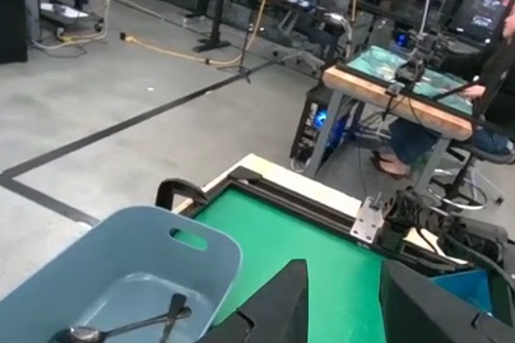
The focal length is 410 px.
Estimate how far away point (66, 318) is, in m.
0.504
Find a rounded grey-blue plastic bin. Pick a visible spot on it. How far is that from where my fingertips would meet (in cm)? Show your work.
Where the fingertips would meet: at (344, 278), depth ≈ 11.0 cm
Rounded grey-blue plastic bin: at (151, 254), depth ≈ 60.6 cm
Forward = object depth - fingertip depth = 60.6 - 11.0 = 49.6 cm
Right of the fingertips ≈ -23.8 cm
Down from the fingertips ≈ 5.1 cm
Total distance = sqrt(forward^2 + right^2 + down^2) = sqrt(49.6^2 + (-23.8)^2 + 5.1^2) = 55.3 cm
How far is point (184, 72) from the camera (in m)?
3.723
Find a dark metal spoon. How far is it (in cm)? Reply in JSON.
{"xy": [79, 338], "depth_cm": 48.9}
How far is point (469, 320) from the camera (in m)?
0.071
